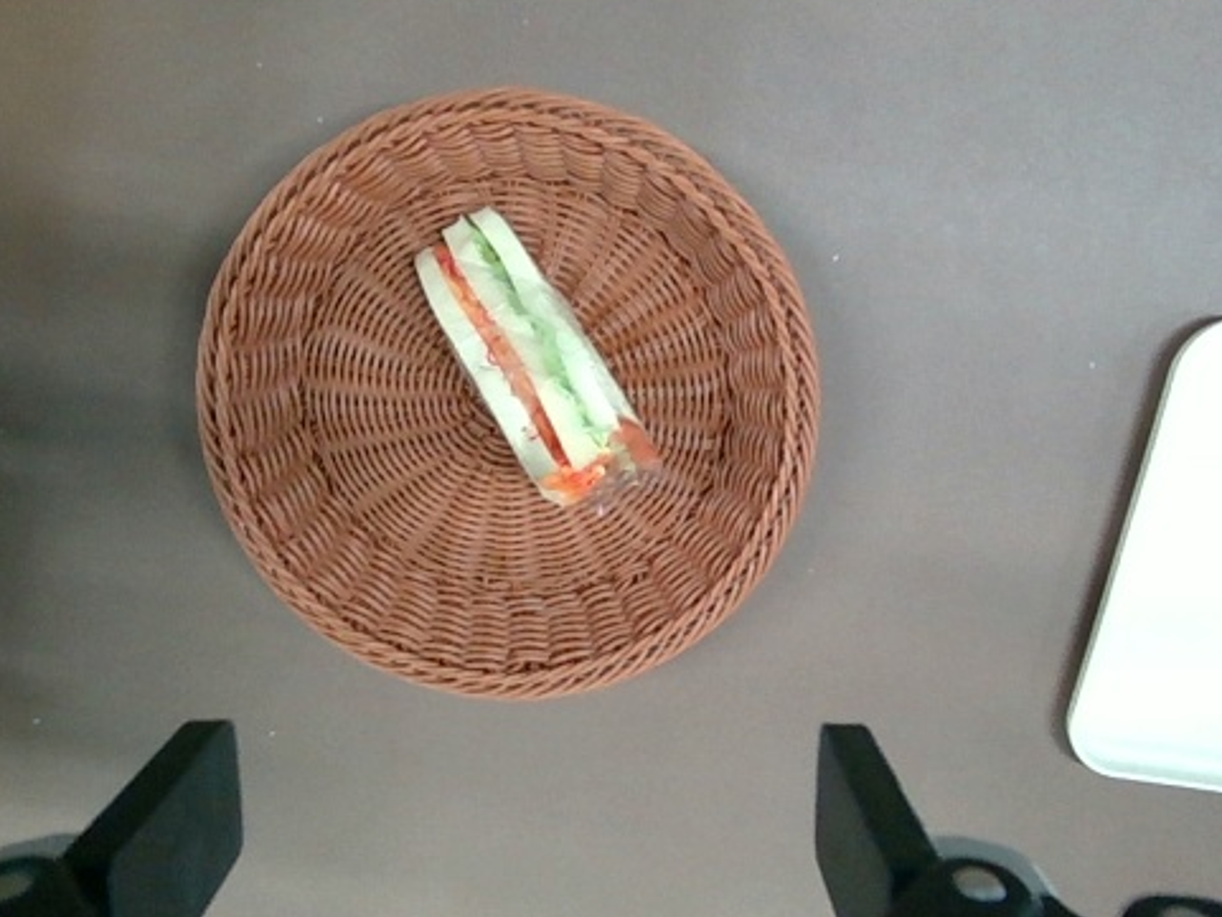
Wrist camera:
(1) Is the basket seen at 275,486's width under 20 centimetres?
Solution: nope
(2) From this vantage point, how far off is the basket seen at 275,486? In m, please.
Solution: It's roughly 0.498 metres from the lens.
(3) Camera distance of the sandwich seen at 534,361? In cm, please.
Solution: The camera is 41.8 centimetres from the sandwich seen at 534,361.
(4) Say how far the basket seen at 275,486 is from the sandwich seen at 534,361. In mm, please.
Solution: The distance is about 169 millimetres.
